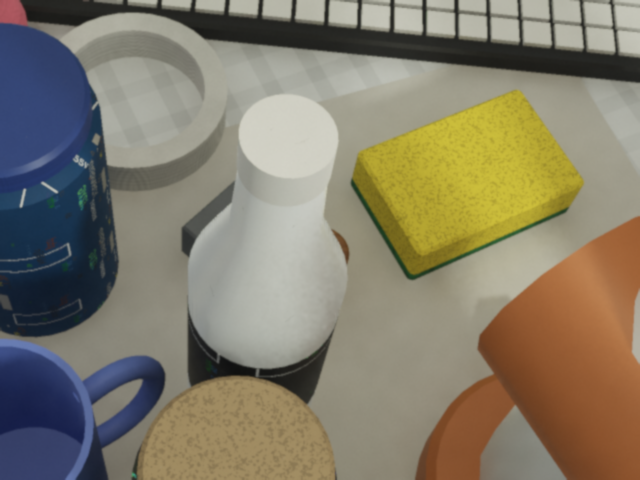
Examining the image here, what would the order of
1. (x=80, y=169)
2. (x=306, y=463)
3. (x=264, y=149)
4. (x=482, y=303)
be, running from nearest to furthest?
(x=264, y=149) → (x=306, y=463) → (x=80, y=169) → (x=482, y=303)

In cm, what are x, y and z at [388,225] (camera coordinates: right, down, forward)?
(3.5, -0.7, 56.4)

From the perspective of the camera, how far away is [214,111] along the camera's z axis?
57.6 centimetres

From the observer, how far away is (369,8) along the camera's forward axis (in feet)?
2.07

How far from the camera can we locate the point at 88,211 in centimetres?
45.6

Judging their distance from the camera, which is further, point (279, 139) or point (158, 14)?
point (158, 14)

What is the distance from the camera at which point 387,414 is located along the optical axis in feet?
1.75

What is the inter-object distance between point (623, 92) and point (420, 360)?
0.22 m

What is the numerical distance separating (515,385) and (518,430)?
60 mm

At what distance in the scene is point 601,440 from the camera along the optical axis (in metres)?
0.35

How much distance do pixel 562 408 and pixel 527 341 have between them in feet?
0.08

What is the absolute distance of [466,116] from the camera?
1.912ft

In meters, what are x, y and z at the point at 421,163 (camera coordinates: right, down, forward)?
(0.053, -0.040, 0.566)

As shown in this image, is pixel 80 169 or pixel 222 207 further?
pixel 222 207

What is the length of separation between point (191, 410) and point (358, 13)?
0.33 m

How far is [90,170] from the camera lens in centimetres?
43.5

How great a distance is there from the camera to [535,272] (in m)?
0.58

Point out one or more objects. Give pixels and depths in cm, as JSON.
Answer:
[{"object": "mug", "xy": [58, 414], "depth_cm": 48.3}, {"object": "bottle", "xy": [270, 256], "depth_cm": 36.4}]
